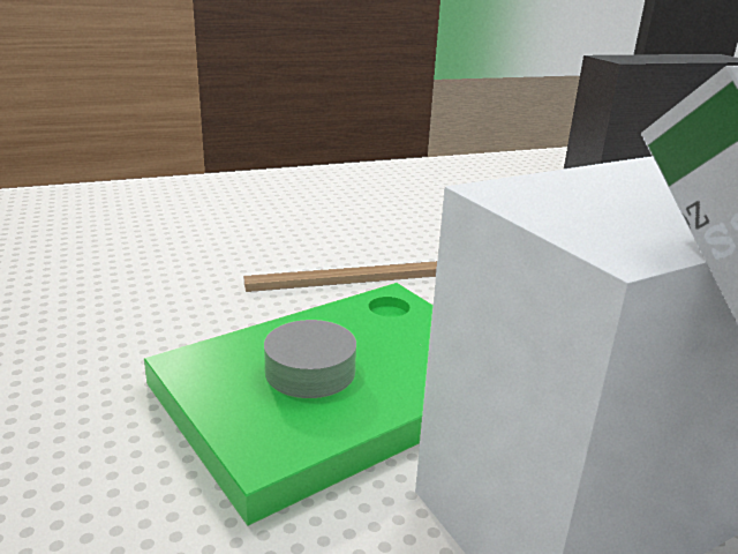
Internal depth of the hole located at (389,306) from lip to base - 0.6 centimeters
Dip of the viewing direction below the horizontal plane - 26°
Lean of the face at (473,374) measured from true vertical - 0°
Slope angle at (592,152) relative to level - 90°
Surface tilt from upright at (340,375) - 0°
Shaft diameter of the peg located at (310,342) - 3.8 centimeters
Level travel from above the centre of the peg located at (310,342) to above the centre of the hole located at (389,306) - 6.8 centimeters
